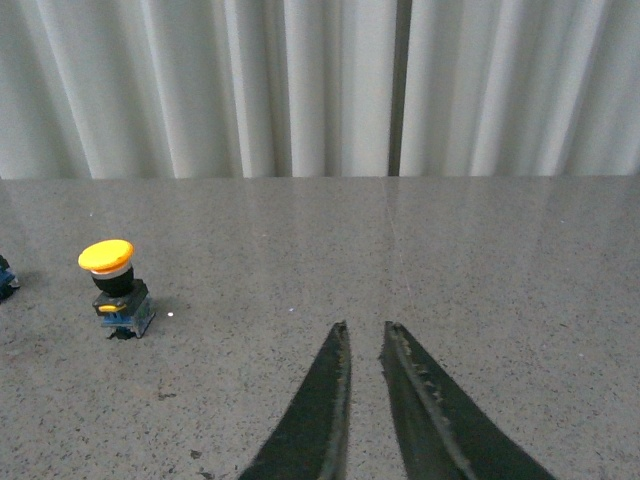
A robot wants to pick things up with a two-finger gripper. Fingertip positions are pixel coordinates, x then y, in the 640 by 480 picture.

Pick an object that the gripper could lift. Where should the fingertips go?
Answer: [[74, 295], [154, 271]]

